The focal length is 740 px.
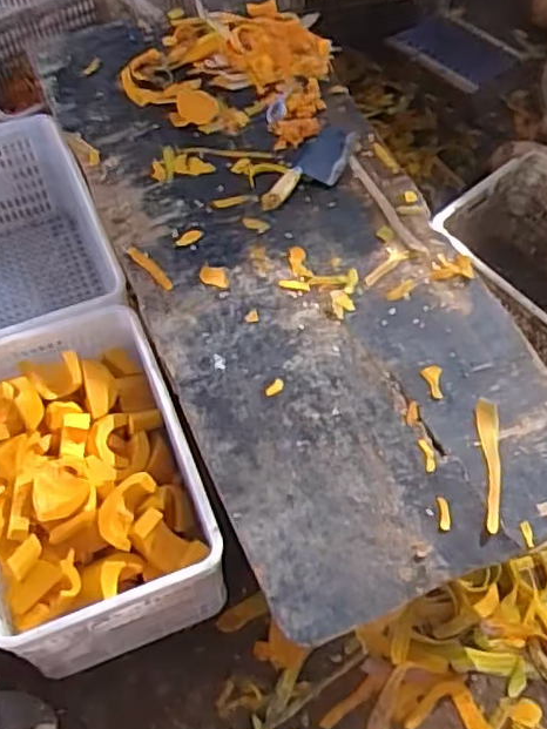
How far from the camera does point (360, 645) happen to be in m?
1.313

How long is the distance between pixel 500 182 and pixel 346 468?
76.9 centimetres

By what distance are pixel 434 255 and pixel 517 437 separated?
389mm

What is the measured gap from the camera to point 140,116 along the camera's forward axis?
152.5cm

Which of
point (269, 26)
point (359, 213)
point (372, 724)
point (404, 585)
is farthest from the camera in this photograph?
point (269, 26)

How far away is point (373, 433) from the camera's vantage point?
120.1 cm

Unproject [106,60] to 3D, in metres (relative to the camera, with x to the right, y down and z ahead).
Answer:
(-0.345, -0.629, 1.556)

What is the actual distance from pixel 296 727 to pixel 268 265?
80.8 cm

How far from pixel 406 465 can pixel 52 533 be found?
563mm

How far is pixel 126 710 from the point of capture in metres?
1.266

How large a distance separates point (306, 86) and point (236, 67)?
0.514ft

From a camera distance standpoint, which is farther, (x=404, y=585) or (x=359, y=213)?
(x=359, y=213)

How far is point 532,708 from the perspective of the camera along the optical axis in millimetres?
1280

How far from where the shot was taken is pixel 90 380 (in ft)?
4.333

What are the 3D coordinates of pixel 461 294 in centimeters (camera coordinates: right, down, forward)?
(34.7, -12.9, 135.3)

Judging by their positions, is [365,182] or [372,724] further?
[365,182]

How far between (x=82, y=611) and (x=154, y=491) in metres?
0.221

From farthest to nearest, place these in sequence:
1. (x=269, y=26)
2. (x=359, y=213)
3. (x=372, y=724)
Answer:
(x=269, y=26) → (x=359, y=213) → (x=372, y=724)

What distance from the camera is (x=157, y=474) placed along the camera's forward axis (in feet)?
4.277

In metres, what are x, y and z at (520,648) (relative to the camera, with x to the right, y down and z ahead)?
(0.450, 0.517, 1.330)

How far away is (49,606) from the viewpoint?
3.753ft

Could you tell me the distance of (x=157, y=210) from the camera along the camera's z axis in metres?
1.414
